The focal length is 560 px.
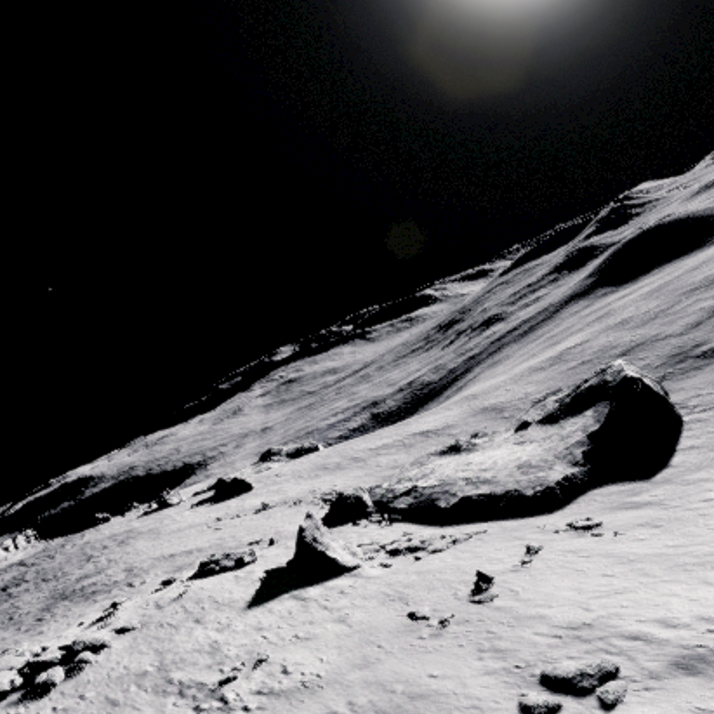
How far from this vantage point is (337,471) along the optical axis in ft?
223

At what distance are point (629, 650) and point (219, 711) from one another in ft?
41.1

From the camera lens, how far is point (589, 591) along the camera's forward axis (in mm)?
20139

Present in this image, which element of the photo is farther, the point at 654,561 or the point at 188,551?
the point at 188,551

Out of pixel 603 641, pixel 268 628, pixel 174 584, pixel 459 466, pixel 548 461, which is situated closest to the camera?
pixel 603 641

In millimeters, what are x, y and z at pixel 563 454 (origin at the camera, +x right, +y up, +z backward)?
(14629, -6822, -39027)

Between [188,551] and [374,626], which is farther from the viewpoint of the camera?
[188,551]

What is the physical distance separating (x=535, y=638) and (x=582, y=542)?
29.9ft

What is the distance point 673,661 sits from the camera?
15036 millimetres

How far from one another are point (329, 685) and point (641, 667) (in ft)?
30.4

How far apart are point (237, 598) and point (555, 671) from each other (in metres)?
15.9

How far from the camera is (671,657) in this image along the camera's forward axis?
15.2 m

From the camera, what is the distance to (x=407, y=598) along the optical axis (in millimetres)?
23428

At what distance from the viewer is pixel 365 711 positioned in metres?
16.4

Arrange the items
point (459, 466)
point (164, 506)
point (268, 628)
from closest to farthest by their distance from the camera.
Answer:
point (268, 628) → point (459, 466) → point (164, 506)

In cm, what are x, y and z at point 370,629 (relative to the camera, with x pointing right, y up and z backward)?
(58, -1009, -2124)

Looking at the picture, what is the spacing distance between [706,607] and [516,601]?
619 centimetres

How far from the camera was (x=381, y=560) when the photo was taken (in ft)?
97.0

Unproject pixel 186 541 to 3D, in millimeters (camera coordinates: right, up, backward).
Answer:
(-14717, -16003, -50149)

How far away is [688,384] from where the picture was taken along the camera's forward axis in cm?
5016

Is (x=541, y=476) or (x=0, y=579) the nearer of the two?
(x=541, y=476)

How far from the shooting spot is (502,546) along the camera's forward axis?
2801 centimetres

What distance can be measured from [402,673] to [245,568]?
16.1 meters
